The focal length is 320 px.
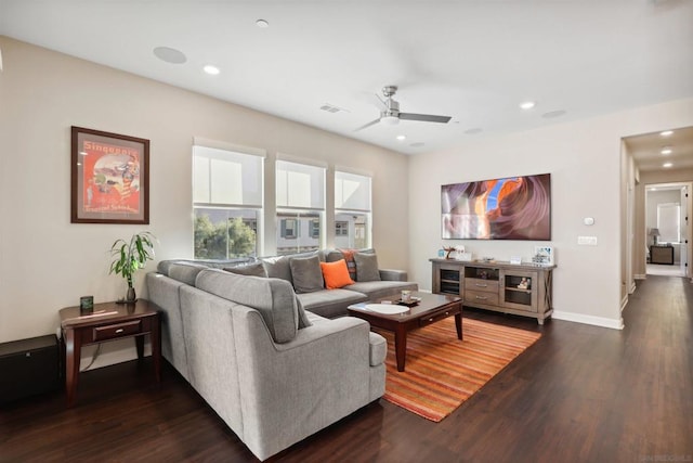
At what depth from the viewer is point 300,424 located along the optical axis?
6.38 feet

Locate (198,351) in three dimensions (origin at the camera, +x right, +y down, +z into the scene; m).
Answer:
(-1.09, 0.89, 2.38)

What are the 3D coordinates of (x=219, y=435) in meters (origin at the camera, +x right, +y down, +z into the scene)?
(-0.83, 1.32, 2.10)

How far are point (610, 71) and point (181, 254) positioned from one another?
4952 mm

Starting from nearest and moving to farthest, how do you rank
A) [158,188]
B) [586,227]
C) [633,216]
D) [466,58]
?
[466,58]
[158,188]
[586,227]
[633,216]

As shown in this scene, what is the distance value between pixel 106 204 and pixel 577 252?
238 inches

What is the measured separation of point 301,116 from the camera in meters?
4.63

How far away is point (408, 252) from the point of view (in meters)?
6.88

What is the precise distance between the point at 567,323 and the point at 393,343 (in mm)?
2766

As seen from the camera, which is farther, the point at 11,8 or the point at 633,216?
the point at 633,216

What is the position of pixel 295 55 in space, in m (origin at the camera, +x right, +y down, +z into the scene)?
(-0.48, -1.63, 3.00)

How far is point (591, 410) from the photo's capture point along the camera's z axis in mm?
2383

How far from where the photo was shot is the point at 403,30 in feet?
8.60

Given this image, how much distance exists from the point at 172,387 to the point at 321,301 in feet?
5.39

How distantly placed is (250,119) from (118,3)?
2.07 m

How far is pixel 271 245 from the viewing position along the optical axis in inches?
179

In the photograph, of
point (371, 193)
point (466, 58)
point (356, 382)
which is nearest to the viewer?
point (356, 382)

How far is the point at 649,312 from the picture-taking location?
16.8 feet

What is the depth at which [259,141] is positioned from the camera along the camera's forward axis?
4.44 metres

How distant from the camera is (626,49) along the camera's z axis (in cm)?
283

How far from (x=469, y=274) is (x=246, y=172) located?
154 inches

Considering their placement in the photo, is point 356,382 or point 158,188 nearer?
point 356,382

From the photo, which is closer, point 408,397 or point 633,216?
point 408,397
